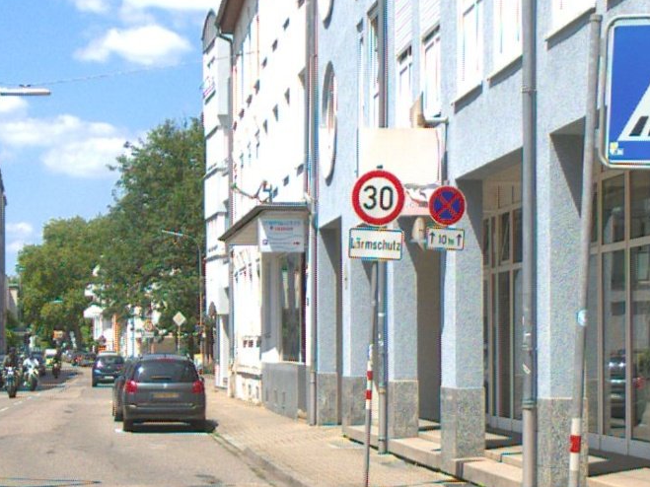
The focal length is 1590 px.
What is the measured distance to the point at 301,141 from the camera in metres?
33.3

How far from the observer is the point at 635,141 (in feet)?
36.9

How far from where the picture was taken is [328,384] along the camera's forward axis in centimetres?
3065

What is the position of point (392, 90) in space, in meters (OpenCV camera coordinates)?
(0.96, -2.11, 23.39)

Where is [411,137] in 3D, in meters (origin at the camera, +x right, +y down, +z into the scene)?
(1.04, -1.20, 19.35)

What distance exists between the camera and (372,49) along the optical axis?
25.4m

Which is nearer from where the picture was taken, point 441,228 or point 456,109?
point 441,228

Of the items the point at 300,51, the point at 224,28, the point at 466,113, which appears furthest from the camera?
the point at 224,28

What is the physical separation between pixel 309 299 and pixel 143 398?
149 inches

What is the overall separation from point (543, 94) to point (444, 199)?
7.80 ft

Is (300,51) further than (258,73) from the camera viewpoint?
No

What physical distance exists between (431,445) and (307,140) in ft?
37.7

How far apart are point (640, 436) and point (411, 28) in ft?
22.5

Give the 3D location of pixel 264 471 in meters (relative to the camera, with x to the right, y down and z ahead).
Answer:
(-0.83, 2.98, 21.76)

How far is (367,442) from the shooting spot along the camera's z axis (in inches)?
994

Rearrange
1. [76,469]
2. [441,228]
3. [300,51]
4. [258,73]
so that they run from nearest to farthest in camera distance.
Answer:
[441,228]
[76,469]
[300,51]
[258,73]

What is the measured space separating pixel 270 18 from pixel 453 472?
21.3 metres

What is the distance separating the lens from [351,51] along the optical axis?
2697 cm

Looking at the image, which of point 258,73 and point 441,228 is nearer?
point 441,228

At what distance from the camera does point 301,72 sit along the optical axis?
33082 mm

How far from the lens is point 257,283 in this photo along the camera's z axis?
4305cm

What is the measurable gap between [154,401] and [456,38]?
14015 mm

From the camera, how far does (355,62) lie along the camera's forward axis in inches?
1049
